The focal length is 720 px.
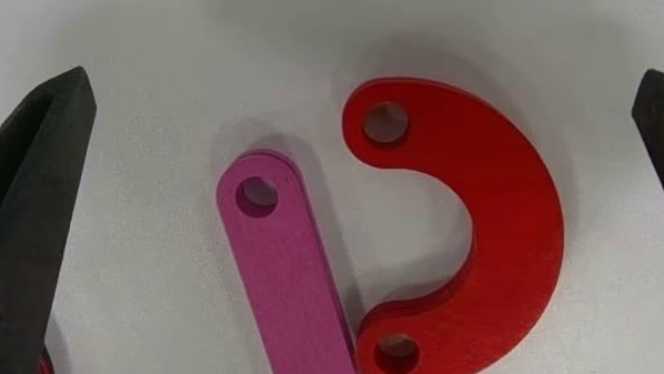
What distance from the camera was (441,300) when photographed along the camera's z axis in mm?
158

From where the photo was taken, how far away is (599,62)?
145 millimetres

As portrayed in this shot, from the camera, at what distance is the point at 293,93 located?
15.1 centimetres

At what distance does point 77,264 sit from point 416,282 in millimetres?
78

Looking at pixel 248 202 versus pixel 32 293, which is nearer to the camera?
pixel 32 293

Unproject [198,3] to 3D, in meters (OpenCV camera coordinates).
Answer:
(-0.028, -0.039, 0.147)

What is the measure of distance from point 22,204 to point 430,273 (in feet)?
0.311

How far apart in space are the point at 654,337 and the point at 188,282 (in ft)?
0.342

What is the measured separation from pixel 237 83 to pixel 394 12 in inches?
1.43

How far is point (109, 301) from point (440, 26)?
0.098 m

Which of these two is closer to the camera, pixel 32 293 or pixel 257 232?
pixel 32 293

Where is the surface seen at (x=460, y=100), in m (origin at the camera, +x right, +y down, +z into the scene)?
(0.026, -0.017, 0.143)

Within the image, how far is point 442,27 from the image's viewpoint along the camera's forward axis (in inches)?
5.73

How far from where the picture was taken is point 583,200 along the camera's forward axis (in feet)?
0.504

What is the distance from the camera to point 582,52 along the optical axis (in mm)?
145

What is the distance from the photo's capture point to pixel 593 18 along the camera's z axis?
14.3 centimetres

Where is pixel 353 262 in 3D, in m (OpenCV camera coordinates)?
(0.005, 0.016, 0.162)

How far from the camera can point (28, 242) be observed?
0.304 feet

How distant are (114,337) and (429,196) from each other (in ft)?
0.265

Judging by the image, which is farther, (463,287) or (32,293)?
(463,287)

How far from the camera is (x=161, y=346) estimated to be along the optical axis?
0.170 m
